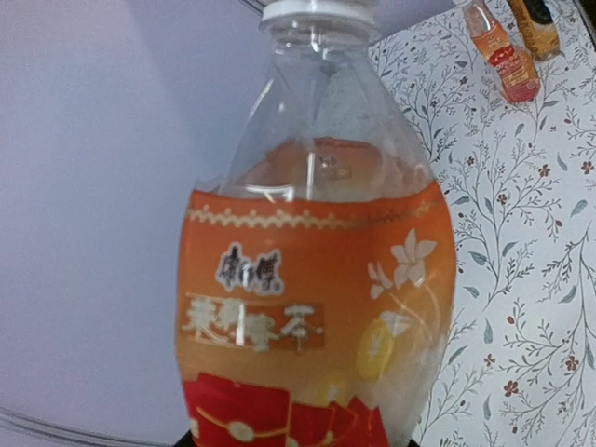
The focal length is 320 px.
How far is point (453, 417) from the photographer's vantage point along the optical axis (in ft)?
1.00

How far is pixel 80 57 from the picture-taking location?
52.4cm

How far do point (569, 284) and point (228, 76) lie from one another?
0.81m

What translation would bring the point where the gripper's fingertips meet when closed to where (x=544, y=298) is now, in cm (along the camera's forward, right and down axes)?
(18.8, 28.8, 3.9)

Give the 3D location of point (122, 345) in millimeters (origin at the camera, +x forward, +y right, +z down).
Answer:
(559, -359, 263)

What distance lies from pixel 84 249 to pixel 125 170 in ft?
0.60

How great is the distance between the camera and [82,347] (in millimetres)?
506

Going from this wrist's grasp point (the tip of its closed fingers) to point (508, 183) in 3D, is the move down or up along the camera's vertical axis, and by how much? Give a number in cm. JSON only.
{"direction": "up", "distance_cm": 10.1}

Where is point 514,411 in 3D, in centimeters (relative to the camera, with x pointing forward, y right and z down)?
(25.3, 24.7, 21.6)

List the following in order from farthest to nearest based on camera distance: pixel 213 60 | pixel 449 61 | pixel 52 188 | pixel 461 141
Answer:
1. pixel 213 60
2. pixel 449 61
3. pixel 52 188
4. pixel 461 141

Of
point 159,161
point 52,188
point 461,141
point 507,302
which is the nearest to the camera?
point 507,302

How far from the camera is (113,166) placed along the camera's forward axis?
0.58 metres

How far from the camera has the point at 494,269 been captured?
34.8 cm

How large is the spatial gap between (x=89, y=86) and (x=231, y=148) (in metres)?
0.37

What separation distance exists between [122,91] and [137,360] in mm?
581

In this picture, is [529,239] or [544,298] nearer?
[544,298]

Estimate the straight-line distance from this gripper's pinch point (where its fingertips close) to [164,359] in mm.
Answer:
642

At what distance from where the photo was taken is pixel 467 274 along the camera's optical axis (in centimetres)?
37.8

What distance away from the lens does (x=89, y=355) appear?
51.4 cm

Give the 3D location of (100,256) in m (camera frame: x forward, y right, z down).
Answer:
(0.550, -0.389, 0.074)

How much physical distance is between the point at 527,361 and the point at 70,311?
0.75 m

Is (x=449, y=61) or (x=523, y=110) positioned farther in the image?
(x=449, y=61)

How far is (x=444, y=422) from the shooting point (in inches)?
12.23

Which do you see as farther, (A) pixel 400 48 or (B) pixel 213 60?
(B) pixel 213 60

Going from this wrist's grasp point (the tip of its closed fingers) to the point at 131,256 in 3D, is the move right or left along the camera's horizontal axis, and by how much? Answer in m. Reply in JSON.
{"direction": "left", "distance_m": 0.335}

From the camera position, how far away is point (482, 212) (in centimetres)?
38.9

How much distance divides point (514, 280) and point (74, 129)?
792mm
